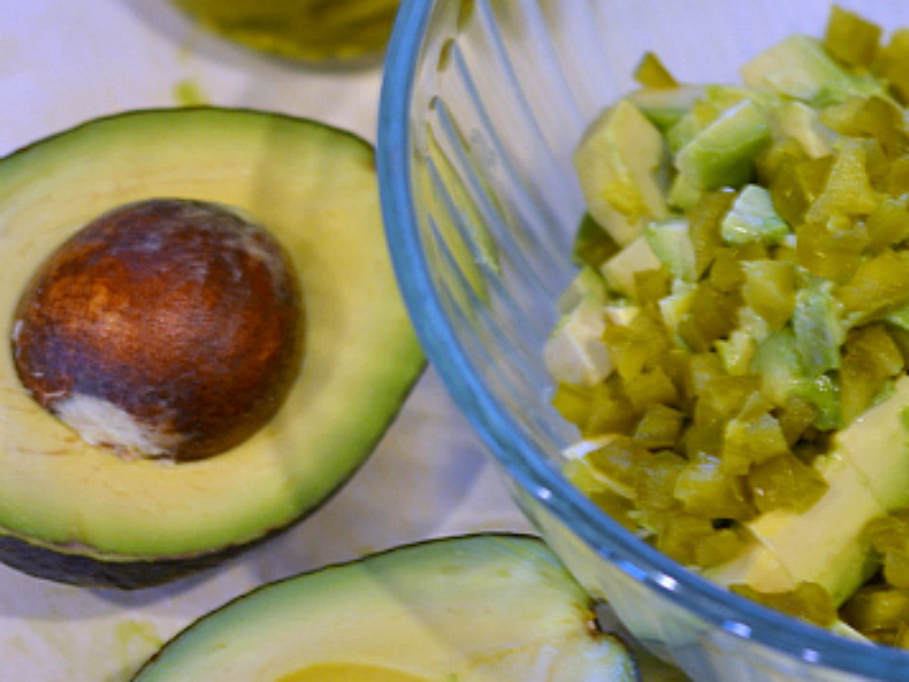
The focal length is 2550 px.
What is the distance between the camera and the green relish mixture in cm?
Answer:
Around 31.1 cm
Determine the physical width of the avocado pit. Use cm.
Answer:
Around 3.6 cm
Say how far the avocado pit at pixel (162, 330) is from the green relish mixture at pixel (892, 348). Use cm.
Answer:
Around 9.0 cm
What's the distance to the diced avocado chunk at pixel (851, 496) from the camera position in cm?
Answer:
Around 30.7 cm
